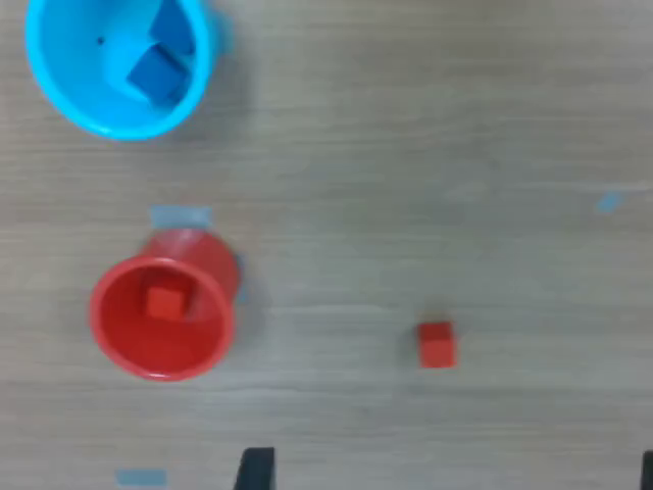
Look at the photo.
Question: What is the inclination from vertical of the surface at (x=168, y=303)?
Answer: approx. 85 deg

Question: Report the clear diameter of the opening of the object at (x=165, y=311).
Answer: approx. 8.6 cm

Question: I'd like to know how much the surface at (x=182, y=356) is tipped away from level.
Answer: approx. 89 deg

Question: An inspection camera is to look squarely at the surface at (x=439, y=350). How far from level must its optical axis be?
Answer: approx. 88 deg

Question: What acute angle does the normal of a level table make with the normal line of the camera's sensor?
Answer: approx. 25 deg

